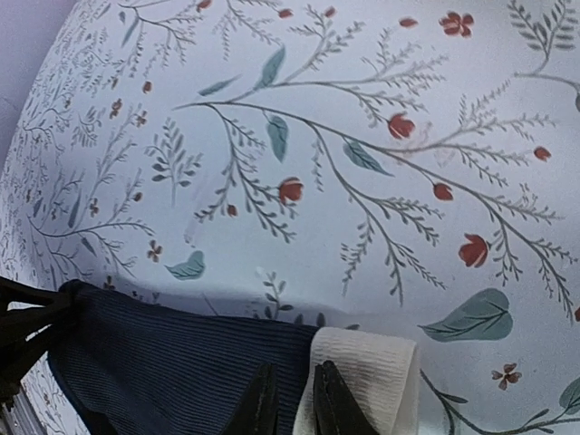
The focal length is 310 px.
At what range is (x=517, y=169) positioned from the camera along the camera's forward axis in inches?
3.64

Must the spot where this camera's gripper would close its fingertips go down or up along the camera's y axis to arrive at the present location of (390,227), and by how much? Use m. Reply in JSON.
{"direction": "up", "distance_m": 0.048}

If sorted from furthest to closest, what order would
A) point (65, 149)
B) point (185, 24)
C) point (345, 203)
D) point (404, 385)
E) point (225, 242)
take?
point (65, 149)
point (185, 24)
point (225, 242)
point (345, 203)
point (404, 385)

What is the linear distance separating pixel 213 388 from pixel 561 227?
157 millimetres

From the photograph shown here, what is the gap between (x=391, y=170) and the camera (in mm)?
114

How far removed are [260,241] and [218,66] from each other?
0.348ft

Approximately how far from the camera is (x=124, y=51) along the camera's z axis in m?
0.222

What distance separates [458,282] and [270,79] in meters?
0.125

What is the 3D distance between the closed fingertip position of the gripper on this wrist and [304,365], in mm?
15

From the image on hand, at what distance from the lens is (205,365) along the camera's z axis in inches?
4.99

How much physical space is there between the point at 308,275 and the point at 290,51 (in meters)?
0.110

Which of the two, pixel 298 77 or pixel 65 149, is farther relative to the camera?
pixel 65 149

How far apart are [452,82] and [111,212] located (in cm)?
21.1

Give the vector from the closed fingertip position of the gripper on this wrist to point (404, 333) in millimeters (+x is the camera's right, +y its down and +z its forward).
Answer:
(40, -9, 9)

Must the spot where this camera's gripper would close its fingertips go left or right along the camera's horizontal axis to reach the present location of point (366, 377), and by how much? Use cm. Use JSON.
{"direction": "right", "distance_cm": 2.4}

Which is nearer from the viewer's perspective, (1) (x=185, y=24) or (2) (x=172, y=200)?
(2) (x=172, y=200)

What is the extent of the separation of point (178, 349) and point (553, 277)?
6.50 inches

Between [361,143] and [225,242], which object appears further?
[225,242]

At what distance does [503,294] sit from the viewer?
0.293ft

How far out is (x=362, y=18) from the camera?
0.128 m

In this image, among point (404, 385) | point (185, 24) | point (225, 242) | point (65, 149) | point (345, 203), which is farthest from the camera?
point (65, 149)

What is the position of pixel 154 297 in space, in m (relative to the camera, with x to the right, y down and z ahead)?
(-0.077, 0.046, 0.157)

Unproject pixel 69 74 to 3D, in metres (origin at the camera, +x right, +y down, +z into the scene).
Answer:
(-0.272, -0.172, 0.282)

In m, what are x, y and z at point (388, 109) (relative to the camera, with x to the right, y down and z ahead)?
(0.040, -0.043, 0.117)

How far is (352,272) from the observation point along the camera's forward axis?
114mm

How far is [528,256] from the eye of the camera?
8.7 centimetres

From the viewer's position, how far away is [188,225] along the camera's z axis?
0.501 ft
